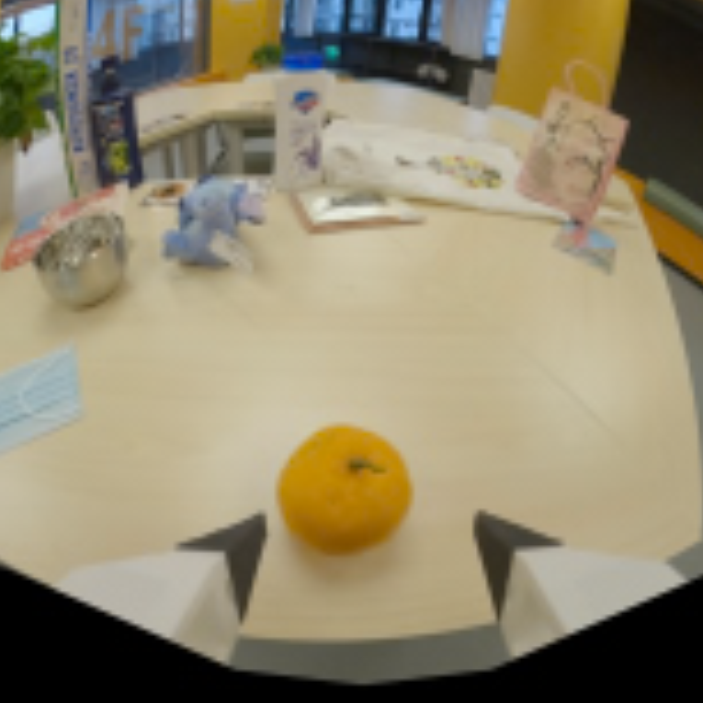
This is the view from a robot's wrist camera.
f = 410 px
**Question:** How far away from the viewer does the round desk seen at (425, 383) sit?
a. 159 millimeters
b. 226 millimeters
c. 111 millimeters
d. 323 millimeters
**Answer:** d

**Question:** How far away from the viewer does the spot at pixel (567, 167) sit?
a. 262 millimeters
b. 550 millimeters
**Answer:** b

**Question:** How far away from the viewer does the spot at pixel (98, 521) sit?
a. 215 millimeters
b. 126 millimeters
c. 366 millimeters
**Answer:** a

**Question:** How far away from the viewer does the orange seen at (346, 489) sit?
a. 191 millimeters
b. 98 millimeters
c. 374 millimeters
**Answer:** a

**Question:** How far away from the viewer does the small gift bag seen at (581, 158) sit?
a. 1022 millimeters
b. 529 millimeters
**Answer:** b

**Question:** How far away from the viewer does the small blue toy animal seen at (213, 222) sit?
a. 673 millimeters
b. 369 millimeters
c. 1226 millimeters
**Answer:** b

